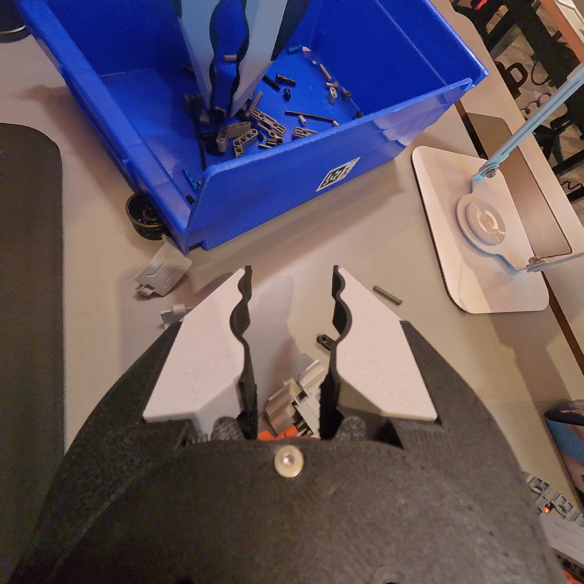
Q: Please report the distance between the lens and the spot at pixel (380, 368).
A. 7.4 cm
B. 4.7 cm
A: A. 7.4 cm
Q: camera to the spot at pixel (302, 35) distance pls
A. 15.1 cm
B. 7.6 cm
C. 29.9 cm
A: C. 29.9 cm
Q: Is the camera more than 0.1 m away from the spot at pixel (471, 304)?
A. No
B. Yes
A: B. Yes
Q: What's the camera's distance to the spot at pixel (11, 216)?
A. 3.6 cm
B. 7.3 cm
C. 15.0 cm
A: C. 15.0 cm
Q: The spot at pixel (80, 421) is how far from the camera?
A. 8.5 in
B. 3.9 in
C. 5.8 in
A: C. 5.8 in
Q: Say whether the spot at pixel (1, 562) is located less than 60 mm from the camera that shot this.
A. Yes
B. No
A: B. No
